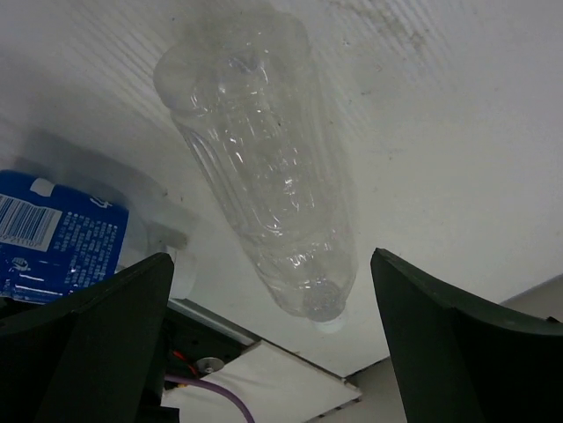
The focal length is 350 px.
width of the bottle at (239,87)?
a: 8.2 centimetres b: 24.7 centimetres c: 14.3 centimetres
a
